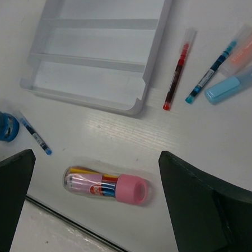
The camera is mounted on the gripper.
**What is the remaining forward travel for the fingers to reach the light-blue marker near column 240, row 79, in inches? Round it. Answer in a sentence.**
The gripper's remaining advance to be level with the light-blue marker near column 240, row 79 is 7 inches.

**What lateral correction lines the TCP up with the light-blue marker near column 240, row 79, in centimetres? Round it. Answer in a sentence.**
The lateral shift required before the jaws line up with the light-blue marker near column 240, row 79 is 20 centimetres to the right.

